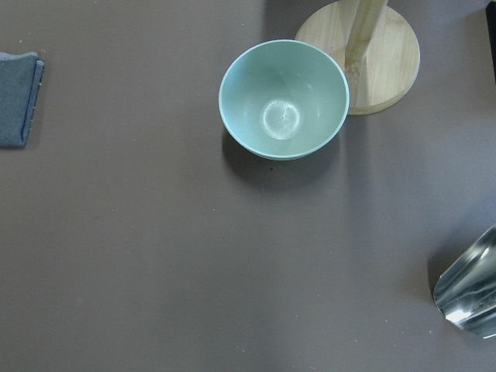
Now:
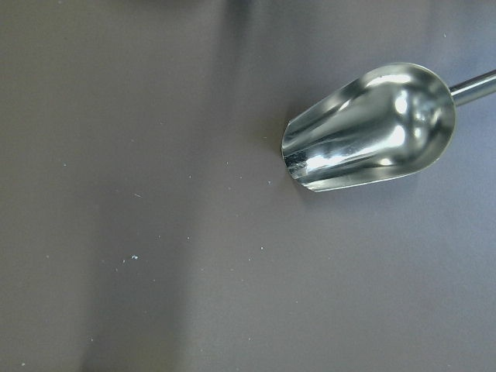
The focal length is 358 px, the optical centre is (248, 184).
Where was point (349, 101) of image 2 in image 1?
[488, 249]
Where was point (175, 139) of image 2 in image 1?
[335, 307]
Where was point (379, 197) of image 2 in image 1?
out of view
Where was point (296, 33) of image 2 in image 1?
[415, 193]
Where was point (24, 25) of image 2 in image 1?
[192, 235]
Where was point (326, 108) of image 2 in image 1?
[470, 257]
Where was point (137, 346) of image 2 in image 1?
out of view
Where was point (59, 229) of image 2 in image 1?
out of view
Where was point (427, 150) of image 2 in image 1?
out of view
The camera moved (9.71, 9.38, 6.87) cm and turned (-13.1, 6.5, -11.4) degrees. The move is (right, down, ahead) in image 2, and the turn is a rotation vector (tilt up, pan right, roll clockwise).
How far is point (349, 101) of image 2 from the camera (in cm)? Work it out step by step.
Same point in image 1: (488, 249)
Lens distortion: small
Without the rotation = (488, 249) rotated by (13.1, -6.5, 11.4) degrees = (420, 204)
Parallax in y = 204 - 101 = 103 px
Pixels from centre = 204 - 184 = 20 px
Depth = (focal length · move down - pixels from centre · move ahead) / parallax = (358 · 9.38 - 20 · 6.87) / 103 = (3358.04 - 137.4) / 103 = 3220.64 / 103 = 31.3 cm
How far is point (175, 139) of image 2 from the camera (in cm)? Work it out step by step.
Same point in image 1: (335, 307)
Lens distortion: small
Without the rotation = (335, 307) rotated by (13.1, -6.5, 11.4) degrees = (273, 230)
Parallax in x = 273 - 175 = 98 px
Pixels from centre = 273 - 248 = 25 px
Depth = (focal length · move right - pixels from centre · move ahead) / parallax = (358 · 9.71 - 25 · 6.87) / 98 = (3476.18 - 171.75) / 98 = 3304.43 / 98 = 33.7 cm
